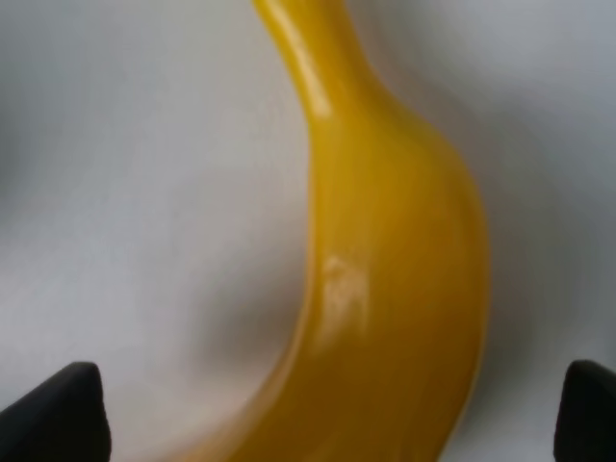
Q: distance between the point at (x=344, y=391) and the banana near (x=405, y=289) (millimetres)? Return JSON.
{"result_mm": 25}
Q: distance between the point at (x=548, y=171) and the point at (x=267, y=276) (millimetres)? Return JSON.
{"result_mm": 65}
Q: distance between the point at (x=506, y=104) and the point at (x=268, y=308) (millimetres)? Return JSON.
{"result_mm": 69}
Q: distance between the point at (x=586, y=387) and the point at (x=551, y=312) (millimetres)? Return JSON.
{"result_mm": 28}
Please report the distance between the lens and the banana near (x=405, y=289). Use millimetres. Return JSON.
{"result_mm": 112}
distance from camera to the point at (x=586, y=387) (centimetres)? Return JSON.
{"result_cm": 10.5}
